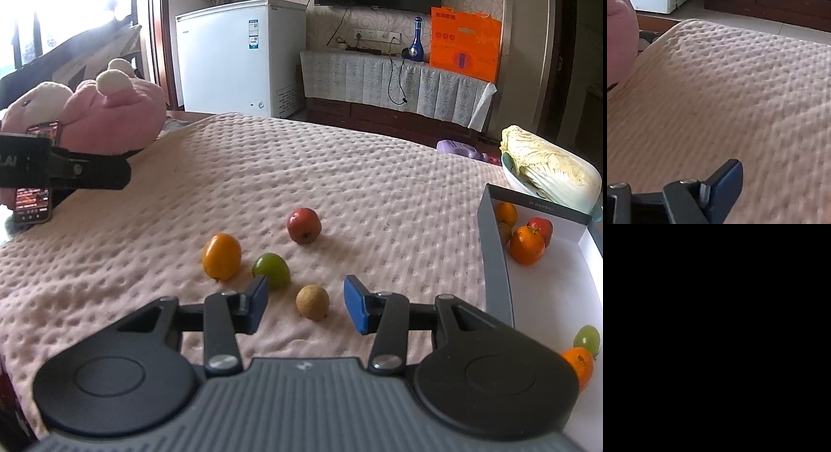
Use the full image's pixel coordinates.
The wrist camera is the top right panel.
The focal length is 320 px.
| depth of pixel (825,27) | 171 centimeters |
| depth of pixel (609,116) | 35 centimeters |
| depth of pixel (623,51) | 37 centimeters |
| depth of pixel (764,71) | 44 centimeters |
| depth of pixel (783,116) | 37 centimeters |
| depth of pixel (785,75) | 44 centimeters |
